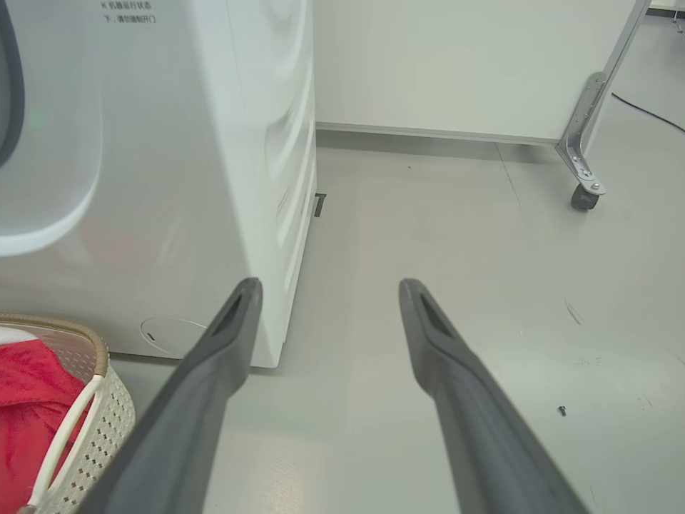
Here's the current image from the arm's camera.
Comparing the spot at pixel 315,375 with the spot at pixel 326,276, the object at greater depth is the spot at pixel 326,276.
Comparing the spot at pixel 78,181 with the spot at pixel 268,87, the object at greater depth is the spot at pixel 268,87.
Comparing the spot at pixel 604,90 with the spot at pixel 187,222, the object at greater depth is the spot at pixel 604,90.
